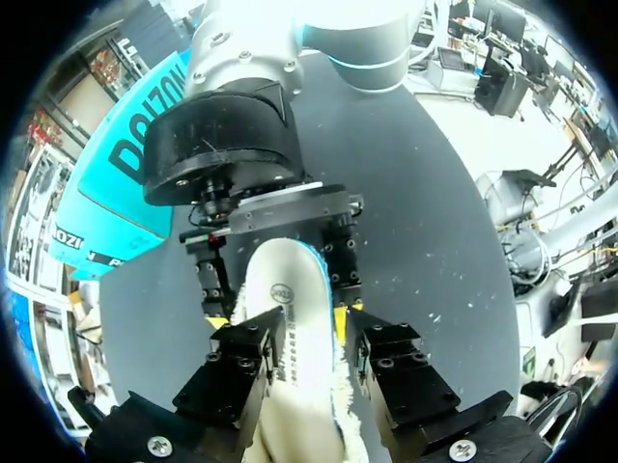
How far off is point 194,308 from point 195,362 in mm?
64

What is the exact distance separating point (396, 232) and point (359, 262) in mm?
44

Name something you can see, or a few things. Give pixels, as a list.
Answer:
- insole [291,290]

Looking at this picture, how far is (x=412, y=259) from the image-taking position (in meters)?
0.165

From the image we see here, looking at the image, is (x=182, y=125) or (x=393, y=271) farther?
(x=393, y=271)

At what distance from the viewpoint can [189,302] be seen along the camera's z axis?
18.9cm

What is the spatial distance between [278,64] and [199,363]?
0.286m

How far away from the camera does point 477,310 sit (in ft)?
0.448

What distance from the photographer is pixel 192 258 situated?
0.206m

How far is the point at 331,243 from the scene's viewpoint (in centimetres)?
12.8

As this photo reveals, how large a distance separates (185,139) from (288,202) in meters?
0.064

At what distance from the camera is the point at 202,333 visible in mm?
176

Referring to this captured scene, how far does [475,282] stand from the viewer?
0.477 feet

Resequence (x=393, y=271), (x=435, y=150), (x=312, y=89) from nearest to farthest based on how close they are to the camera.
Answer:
(x=393, y=271) < (x=435, y=150) < (x=312, y=89)

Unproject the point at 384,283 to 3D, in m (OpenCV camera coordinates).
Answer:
(0.059, 0.039, 0.163)

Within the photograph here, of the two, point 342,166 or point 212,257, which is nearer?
point 212,257

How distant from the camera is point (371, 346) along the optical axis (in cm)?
7.2

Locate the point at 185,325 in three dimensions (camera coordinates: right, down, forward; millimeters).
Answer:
(-147, 100, 182)
